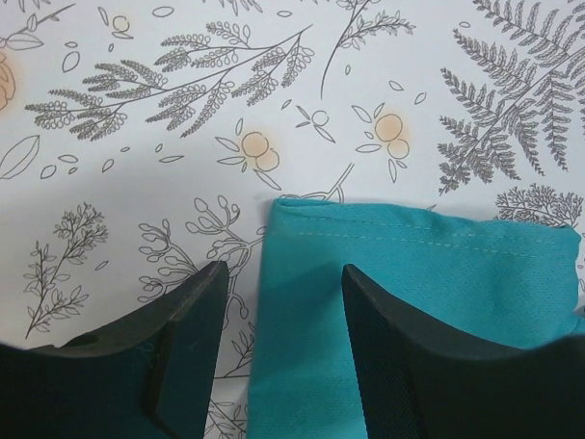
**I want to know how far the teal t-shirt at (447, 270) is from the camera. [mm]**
161

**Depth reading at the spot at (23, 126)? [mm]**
137

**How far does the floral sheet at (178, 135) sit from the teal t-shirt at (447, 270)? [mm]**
124

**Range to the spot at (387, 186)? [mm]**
163

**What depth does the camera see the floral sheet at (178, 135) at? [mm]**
147

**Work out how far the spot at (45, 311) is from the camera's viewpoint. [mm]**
141

